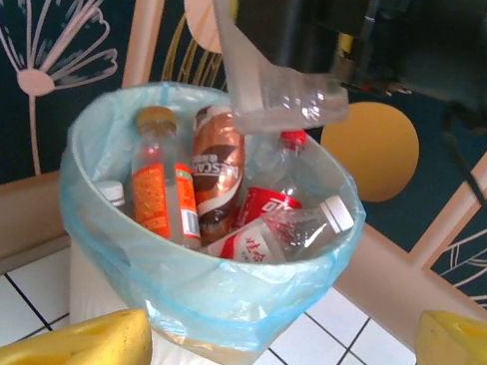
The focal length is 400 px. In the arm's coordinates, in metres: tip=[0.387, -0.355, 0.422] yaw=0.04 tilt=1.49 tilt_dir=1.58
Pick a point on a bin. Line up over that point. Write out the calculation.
Bin: at (200, 293)
Where the gripper would land: below the picture
Offset right in the picture ≈ -0.007 m
Offset up in the picture ≈ 0.123 m
Picture right, in the arm's axes = (cos(yaw), sin(yaw)) = (cos(0.04), sin(0.04)) = (0.999, 0.040)
Picture up, in the arm's axes = (-sin(yaw), cos(yaw)) = (-0.040, 0.999)
Move = offset right × picture right + offset up × picture up = -0.007 × (0.999, 0.040) + 0.123 × (-0.040, 0.999) = (-0.012, 0.123) m
Goal = tip + move = (0.387, -0.355) + (-0.012, 0.123) = (0.375, -0.232) m
Distance to move = √((-0.012)² + 0.123²) = 0.124 m
Lined up before the move (within 0.02 m)? 0.124 ≥ 0.02, so no
